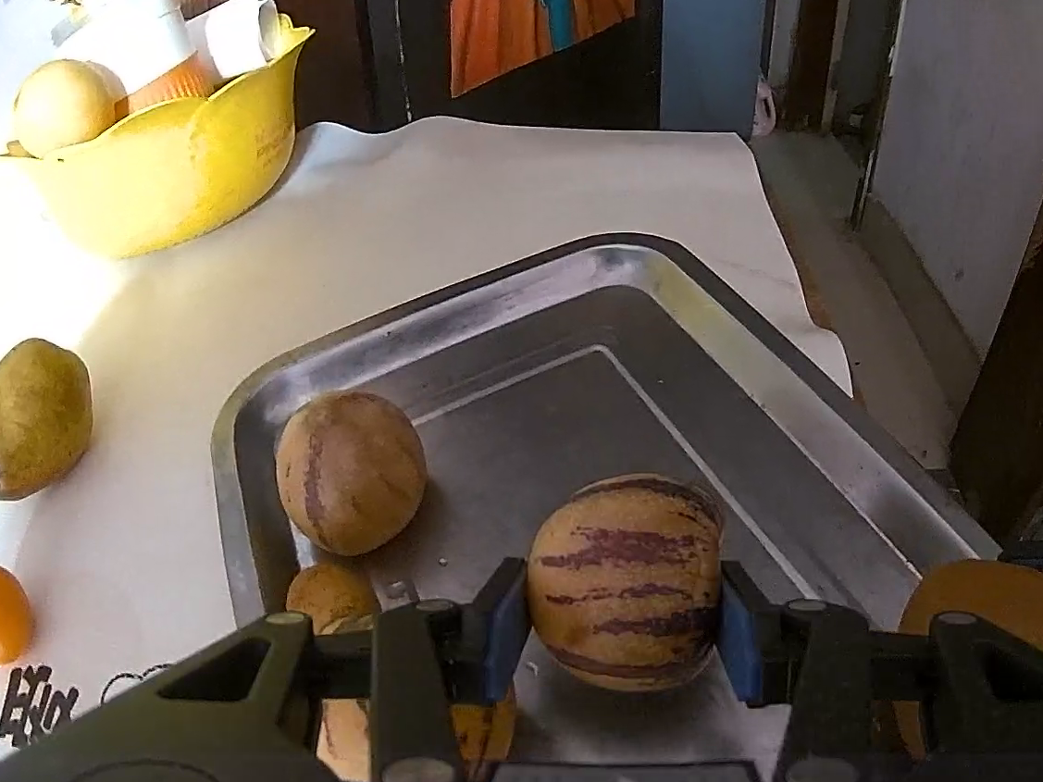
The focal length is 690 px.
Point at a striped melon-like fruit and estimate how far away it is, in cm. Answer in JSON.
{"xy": [626, 581], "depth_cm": 13.4}
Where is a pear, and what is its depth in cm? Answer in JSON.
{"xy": [33, 417], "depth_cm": 19.0}
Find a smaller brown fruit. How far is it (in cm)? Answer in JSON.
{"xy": [332, 595], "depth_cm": 16.5}
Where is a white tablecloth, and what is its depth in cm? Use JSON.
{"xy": [476, 186], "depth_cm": 38.4}
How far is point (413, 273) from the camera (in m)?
0.318
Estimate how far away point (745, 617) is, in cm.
11.8
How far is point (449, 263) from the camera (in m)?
0.324
